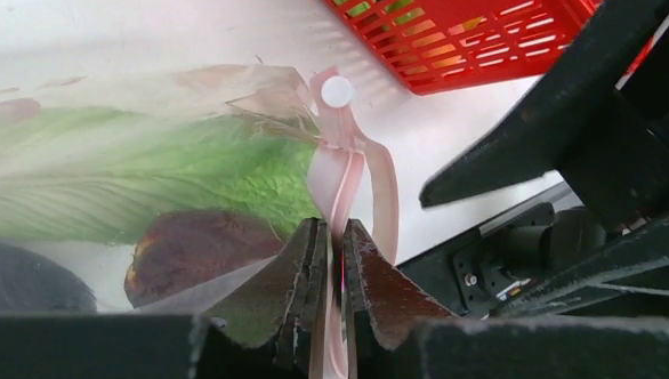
In this image, the depth of the spot at (630,179) is roughly 19.8 cm.
Looking through the camera, the spot at (452,50) is about 45.1 cm away.
From the viewpoint of this photo, the spot at (410,40) is 46.6 cm away.
The z-distance from the camera to the spot at (612,275) is 16.3 cm.
